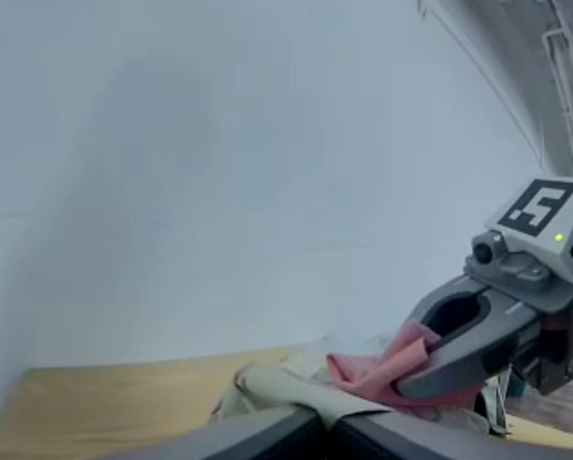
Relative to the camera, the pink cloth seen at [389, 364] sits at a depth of 15.1 cm.
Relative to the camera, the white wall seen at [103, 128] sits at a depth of 44.1 cm.
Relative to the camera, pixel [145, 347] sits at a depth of 46.0 cm.
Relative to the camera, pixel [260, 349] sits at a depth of 57.4 cm.
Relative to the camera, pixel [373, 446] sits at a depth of 6.5 cm.
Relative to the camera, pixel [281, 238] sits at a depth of 61.3 cm.
